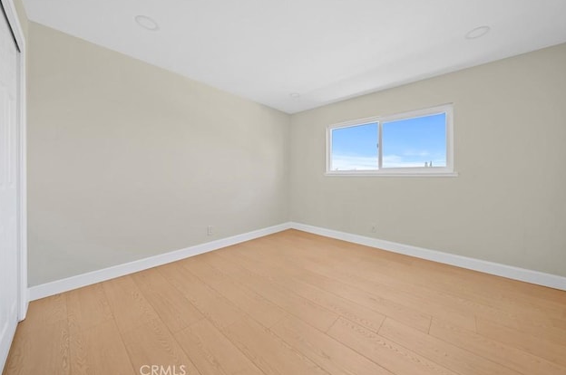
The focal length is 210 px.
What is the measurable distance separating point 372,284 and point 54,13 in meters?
3.69

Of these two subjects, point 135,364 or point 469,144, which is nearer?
point 135,364

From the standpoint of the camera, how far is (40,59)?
1807 mm

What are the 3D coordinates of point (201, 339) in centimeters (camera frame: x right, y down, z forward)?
(-54, 101, 139)

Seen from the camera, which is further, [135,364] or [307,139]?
[307,139]

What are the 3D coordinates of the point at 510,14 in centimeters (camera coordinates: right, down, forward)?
(185, -140, 164)

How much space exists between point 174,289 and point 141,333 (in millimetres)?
569

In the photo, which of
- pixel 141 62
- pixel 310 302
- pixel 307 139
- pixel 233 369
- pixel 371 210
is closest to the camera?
pixel 233 369

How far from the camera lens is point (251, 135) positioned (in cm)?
360

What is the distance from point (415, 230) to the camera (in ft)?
9.25

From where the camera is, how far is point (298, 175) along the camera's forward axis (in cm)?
428

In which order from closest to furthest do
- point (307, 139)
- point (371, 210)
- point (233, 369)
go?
point (233, 369) < point (371, 210) < point (307, 139)

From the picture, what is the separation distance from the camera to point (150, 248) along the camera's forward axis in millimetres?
2469

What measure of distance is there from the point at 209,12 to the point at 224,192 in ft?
7.16

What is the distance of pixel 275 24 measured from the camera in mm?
1781

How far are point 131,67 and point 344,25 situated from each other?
227 cm

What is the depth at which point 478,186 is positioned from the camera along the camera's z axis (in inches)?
93.5

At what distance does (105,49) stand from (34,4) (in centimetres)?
54

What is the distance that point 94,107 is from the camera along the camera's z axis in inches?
81.7

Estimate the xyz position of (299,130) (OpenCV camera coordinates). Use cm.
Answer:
(36, -118, 424)

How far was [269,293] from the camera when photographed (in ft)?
6.40

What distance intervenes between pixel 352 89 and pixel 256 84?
143 centimetres

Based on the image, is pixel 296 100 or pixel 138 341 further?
pixel 296 100
